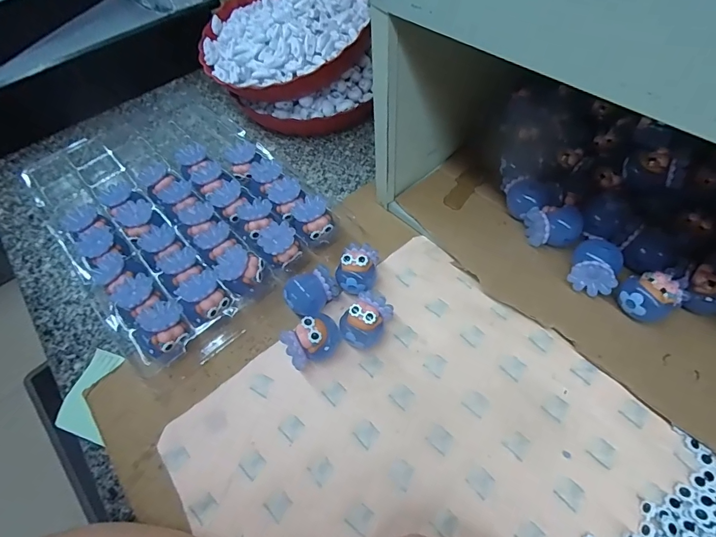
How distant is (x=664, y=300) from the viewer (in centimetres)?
33.4

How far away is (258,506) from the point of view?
31.4cm

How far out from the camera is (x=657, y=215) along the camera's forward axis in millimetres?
379

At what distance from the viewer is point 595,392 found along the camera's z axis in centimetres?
34.1

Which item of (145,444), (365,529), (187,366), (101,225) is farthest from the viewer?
(101,225)

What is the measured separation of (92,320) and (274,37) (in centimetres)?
37.6

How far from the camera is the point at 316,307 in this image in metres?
0.387

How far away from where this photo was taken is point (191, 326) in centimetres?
37.9

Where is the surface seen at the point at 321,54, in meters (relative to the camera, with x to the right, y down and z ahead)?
(-0.042, -0.246, 0.458)

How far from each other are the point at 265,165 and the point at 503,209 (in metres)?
0.278

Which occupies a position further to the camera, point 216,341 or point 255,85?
point 255,85

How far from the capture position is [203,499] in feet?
1.038

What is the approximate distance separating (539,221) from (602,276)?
2.97 inches

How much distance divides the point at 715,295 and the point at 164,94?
74.6cm

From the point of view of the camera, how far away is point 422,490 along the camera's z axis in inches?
12.28

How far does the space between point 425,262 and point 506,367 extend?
0.132 metres

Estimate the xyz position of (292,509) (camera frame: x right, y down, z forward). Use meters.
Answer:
(-0.051, 0.188, 0.310)

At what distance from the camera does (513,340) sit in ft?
1.211

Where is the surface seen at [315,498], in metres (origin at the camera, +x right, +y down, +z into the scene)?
(-0.033, 0.181, 0.313)

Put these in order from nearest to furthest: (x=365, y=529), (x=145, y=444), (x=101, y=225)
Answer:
(x=365, y=529) < (x=145, y=444) < (x=101, y=225)

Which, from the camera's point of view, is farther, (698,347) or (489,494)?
(698,347)

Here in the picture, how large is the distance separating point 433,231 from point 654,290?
0.202 meters
